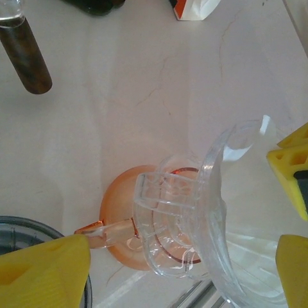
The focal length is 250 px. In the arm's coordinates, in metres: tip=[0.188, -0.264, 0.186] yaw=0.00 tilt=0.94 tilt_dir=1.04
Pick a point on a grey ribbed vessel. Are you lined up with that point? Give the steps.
Grey ribbed vessel: at (5, 234)
Where the gripper would land if lowered straight down: (96, 243)
Gap right in the image ≈ -0.055 m
Gap up in the image ≈ 0.006 m
Image right, in the arm's axes = (cos(yaw), sin(yaw)) = (cos(0.00), sin(0.00)) = (1.000, 0.000)
Image up, in the arm's axes = (-sin(yaw), cos(yaw)) = (0.000, 1.000)
Move = gap right * image right + gap up * image up = -0.055 * (1.000, 0.000) + 0.006 * (0.000, 1.000) = (-0.055, 0.006) m
Target = tip + move = (0.188, -0.264) + (-0.055, 0.006) = (0.133, -0.258) m
Length of the move = sqrt((-0.055)^2 + 0.006^2) = 0.055 m
Lined up (within 0.02 m)? 0.055 >= 0.02, so no
